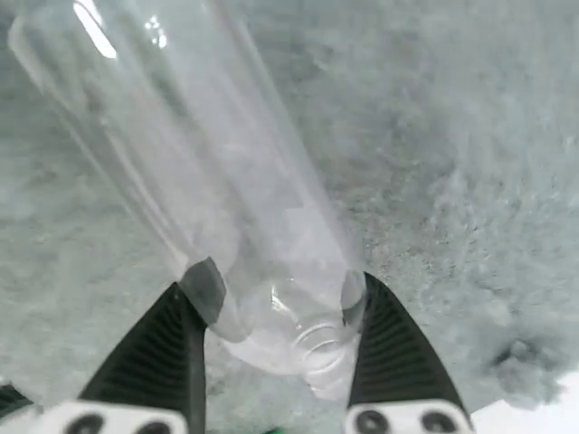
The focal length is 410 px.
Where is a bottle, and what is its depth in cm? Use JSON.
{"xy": [159, 86], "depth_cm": 16.6}
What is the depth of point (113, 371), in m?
0.09
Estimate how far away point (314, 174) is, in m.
0.22
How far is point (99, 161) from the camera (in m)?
0.19
